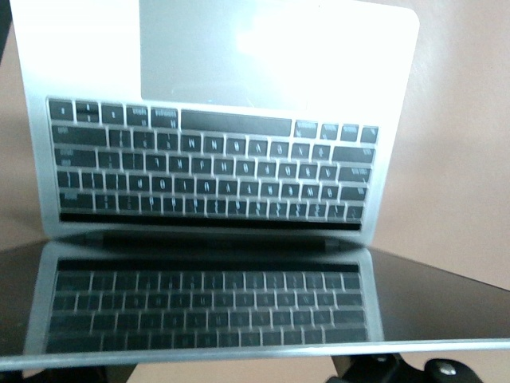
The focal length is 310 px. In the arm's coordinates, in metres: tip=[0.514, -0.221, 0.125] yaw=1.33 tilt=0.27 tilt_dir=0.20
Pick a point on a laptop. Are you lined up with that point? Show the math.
Laptop: at (227, 121)
Where the gripper would land: (234, 275)
Gap right in the picture: about 0.002 m
Gap up in the picture: about 0.087 m
Picture right, in the arm's axes = (cos(yaw), sin(yaw)) = (cos(1.33), sin(1.33)) = (0.238, 0.971)
Picture up, in the arm's axes = (-sin(yaw), cos(yaw)) = (-0.971, 0.238)
Move = gap right * picture right + gap up * picture up = 0.002 * (0.238, 0.971) + 0.087 * (-0.971, 0.238) = (-0.084, 0.023) m
Target = tip + move = (0.514, -0.221) + (-0.084, 0.023) = (0.430, -0.198) m
Length of the move = sqrt((-0.084)^2 + 0.023^2) = 0.087 m
Lined up (within 0.02 m)? 0.087 >= 0.02, so no
